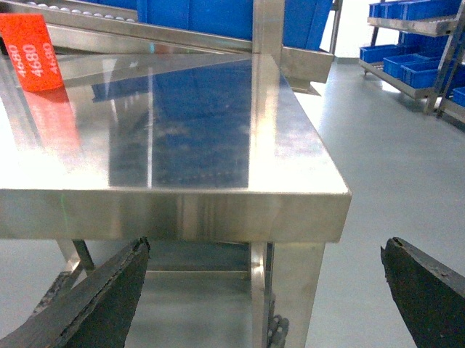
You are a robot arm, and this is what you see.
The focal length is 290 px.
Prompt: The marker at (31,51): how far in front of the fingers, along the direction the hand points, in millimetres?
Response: Approx. 294 mm

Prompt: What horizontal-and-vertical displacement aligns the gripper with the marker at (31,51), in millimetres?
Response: Left 257 mm, up 31 mm

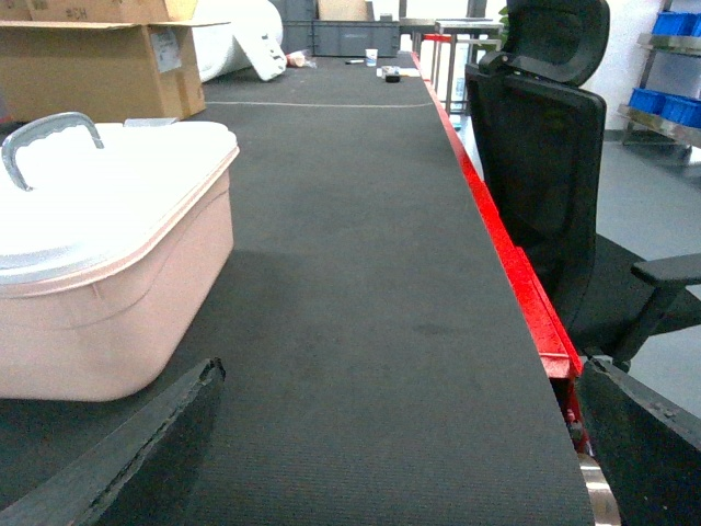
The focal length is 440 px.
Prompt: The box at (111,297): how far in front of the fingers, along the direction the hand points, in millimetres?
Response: Approx. 170 mm

